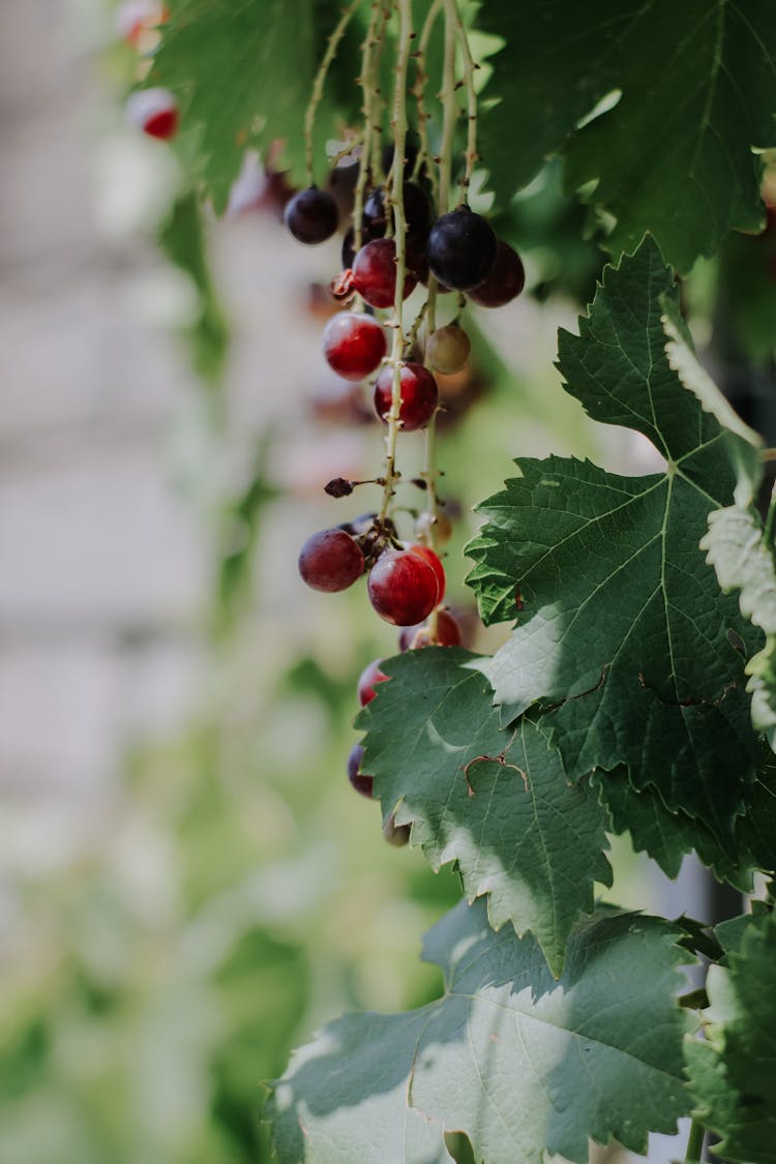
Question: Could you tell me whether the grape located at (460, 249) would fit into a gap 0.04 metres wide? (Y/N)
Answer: Y

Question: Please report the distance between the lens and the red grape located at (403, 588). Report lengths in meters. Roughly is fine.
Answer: 0.36 metres

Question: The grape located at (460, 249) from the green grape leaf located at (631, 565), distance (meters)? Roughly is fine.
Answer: 0.08 metres

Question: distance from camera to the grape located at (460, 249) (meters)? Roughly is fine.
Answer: 0.35 metres

